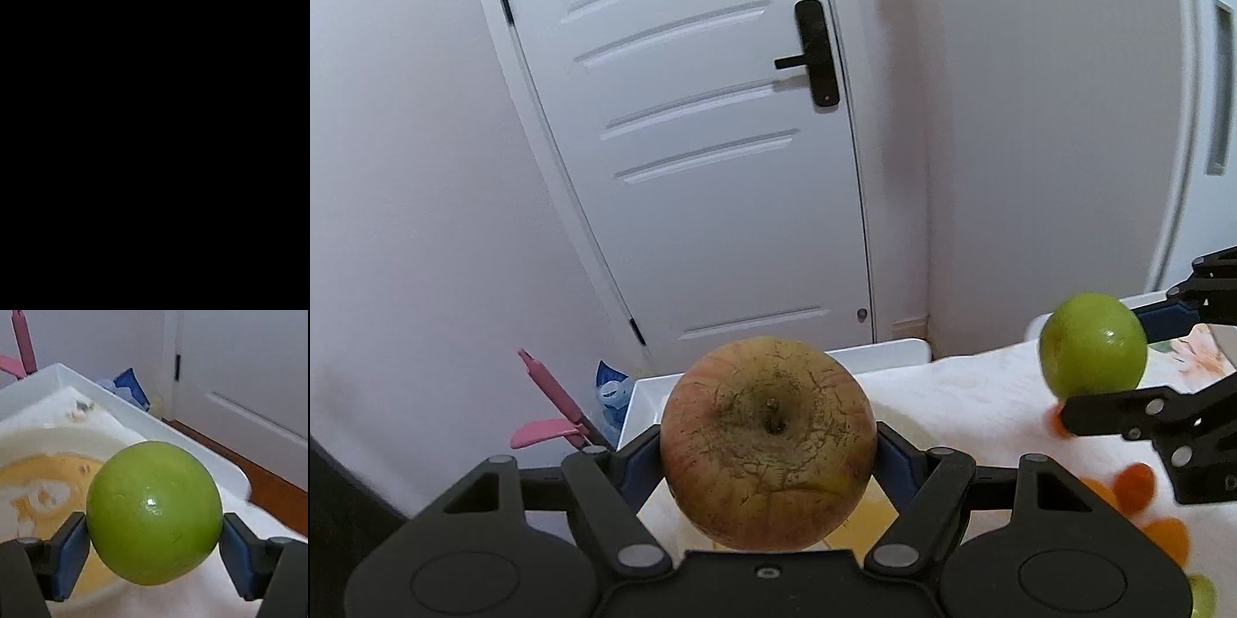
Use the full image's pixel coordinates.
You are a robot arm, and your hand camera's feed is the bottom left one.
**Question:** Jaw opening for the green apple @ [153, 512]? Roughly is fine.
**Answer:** 4 cm

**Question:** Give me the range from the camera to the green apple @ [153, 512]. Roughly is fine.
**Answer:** 12 cm

